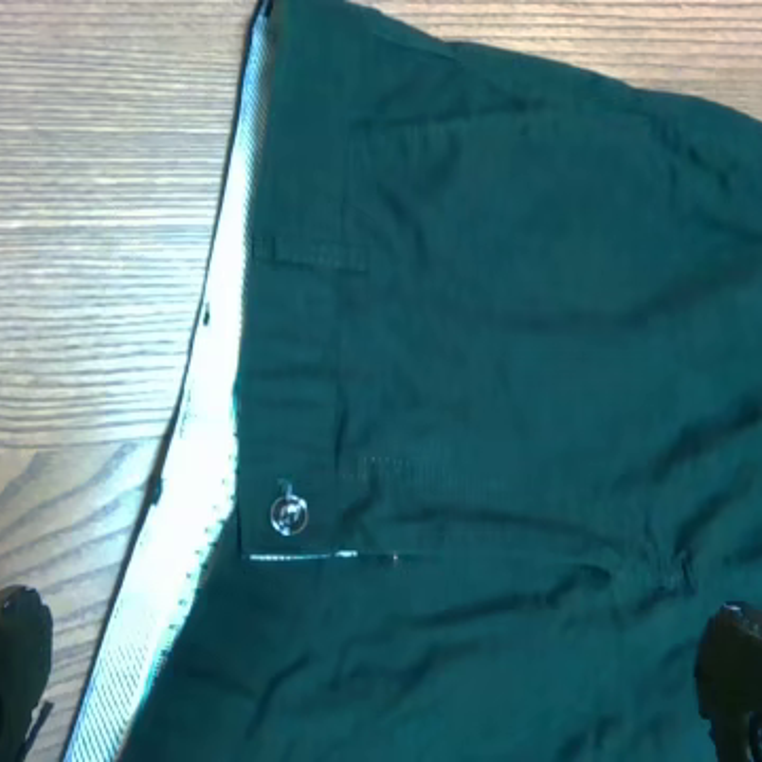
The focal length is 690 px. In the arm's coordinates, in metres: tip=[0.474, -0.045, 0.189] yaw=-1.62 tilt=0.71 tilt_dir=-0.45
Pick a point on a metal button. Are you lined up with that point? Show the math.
Metal button: pixel (288, 506)
Spot straight below the gripper: (219, 550)
Error right in the image ~ 0.027 m
Error up in the image ~ 0.017 m
Image right, in the arm's axes = (cos(yaw), sin(yaw)) = (cos(-1.62), sin(-1.62)) = (-0.049, -0.999)
Image up, in the arm's axes = (-sin(yaw), cos(yaw)) = (0.999, -0.049)
Move = error right * image right + error up * image up = 0.027 * (-0.049, -0.999) + 0.017 * (0.999, -0.049) = (0.016, -0.028) m
Goal = tip + move = (0.474, -0.045) + (0.016, -0.028) = (0.490, -0.073) m
Distance to move = sqrt(0.016**2 + (-0.028)**2) = 0.032 m
Lined up (within 0.02 m)? 0.032 >= 0.02, so no
